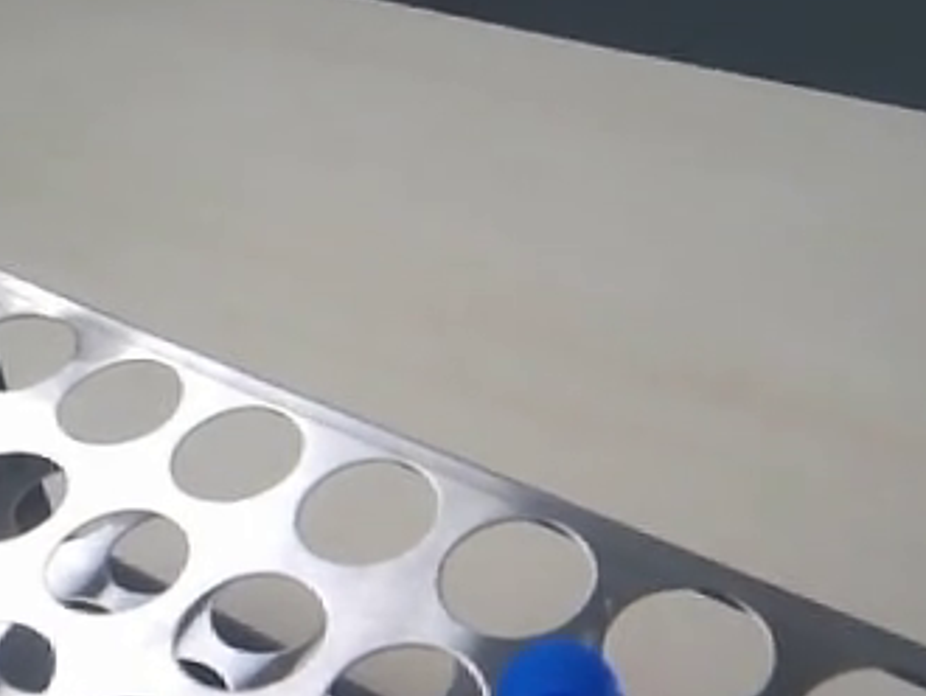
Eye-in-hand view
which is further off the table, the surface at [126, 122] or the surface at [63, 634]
The surface at [63, 634]

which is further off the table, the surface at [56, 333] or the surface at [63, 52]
The surface at [56, 333]

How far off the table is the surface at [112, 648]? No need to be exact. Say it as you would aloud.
Eight centimetres

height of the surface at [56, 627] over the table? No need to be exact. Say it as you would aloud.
Eight centimetres

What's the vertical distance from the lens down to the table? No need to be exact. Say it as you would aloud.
Twenty-two centimetres

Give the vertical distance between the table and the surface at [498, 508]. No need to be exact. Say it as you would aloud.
Nine centimetres

